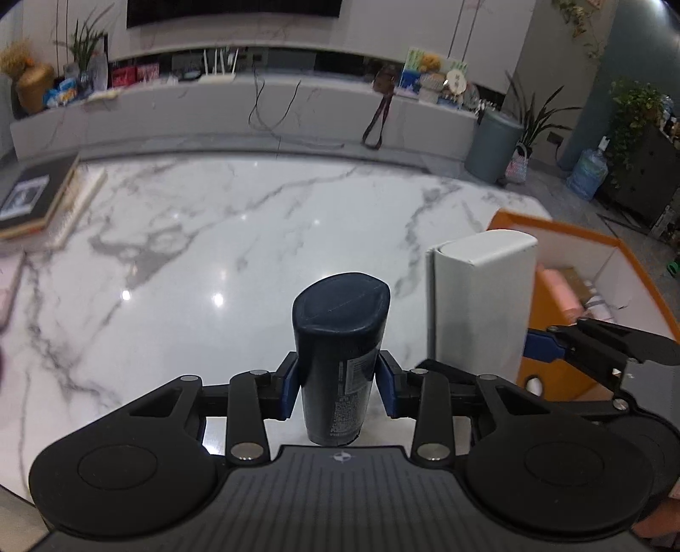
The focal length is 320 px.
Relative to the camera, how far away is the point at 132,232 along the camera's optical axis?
369 millimetres

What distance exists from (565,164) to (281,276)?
2.84m

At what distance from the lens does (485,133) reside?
4.972ft

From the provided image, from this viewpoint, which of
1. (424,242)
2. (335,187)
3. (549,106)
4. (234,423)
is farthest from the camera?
(549,106)

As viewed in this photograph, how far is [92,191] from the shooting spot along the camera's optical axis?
1.335 feet

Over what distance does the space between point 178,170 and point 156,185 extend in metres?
0.06

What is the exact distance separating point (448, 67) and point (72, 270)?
2.06 m

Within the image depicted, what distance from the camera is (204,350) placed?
0.28m

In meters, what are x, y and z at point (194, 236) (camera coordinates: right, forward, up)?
(-0.191, 0.381, 0.061)

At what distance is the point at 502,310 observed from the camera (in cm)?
14.5

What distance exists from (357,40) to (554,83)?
145.8cm

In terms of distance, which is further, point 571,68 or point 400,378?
point 571,68

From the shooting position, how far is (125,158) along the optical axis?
1.31 meters

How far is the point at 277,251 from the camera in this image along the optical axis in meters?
0.39

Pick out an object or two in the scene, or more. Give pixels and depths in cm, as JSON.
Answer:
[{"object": "dark bottle", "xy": [340, 336], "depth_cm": 10.6}, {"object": "orange box", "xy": [565, 272], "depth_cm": 39.1}, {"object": "long wall shelf", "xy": [255, 115], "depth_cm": 149.3}, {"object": "marble table", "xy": [238, 238], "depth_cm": 39.1}, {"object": "white carton", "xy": [480, 297], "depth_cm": 13.5}]

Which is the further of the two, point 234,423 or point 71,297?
point 71,297

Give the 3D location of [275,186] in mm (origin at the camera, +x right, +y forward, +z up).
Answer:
(-106, 488, 157)

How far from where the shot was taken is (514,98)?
1.68 meters
